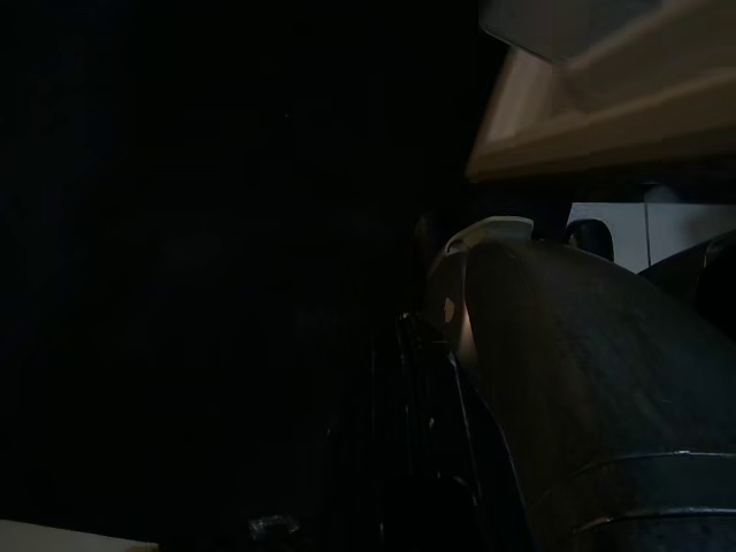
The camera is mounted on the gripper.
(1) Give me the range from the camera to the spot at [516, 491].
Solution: Depth: 6.5cm.
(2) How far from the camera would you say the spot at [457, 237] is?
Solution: Around 34.9cm.
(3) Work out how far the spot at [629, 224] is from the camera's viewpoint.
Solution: Looks like 61.3cm.
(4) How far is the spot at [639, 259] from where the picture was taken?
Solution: Depth: 61.9cm.
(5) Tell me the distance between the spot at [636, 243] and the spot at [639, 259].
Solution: ~2.3cm
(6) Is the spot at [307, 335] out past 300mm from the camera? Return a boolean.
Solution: True
